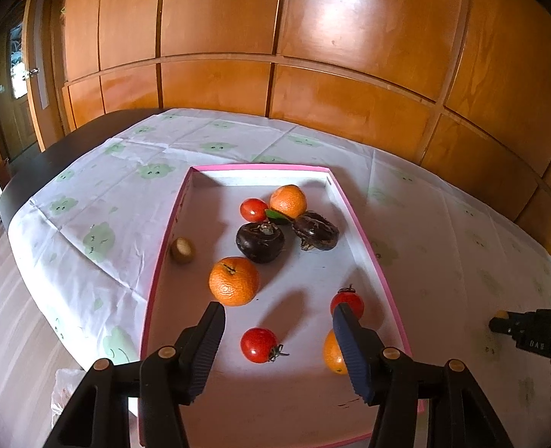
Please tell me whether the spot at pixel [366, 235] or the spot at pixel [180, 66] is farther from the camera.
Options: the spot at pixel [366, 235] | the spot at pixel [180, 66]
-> the spot at pixel [180, 66]
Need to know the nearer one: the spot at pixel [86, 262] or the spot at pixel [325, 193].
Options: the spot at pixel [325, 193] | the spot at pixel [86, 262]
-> the spot at pixel [86, 262]
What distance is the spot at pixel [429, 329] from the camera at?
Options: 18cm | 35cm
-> 18cm
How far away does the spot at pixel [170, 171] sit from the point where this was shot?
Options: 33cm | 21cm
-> 33cm
